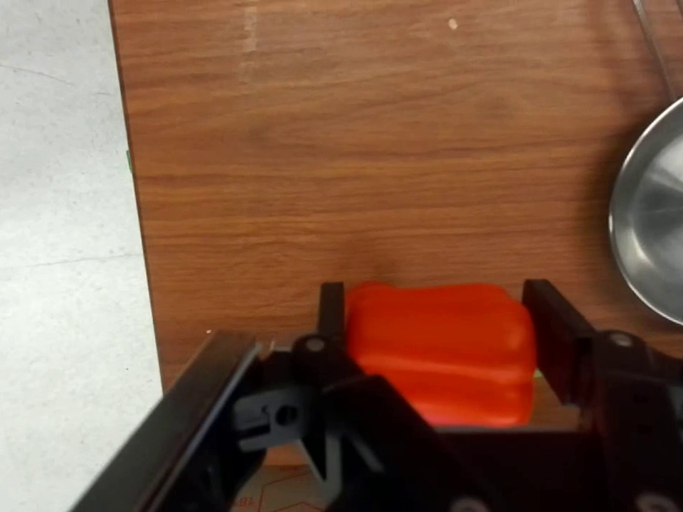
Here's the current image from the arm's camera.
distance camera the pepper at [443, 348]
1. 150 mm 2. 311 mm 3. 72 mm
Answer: 1
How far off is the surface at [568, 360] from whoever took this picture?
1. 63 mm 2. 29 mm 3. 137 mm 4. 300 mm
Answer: 3
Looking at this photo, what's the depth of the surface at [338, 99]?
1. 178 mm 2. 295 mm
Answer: 2
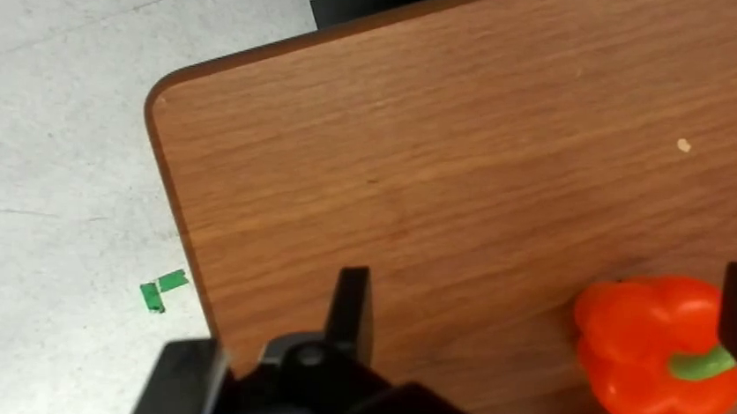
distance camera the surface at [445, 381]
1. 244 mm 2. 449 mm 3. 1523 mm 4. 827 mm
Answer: 1
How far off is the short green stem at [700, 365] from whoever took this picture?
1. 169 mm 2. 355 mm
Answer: 1
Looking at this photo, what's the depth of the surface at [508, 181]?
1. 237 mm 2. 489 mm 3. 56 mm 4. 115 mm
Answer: 1
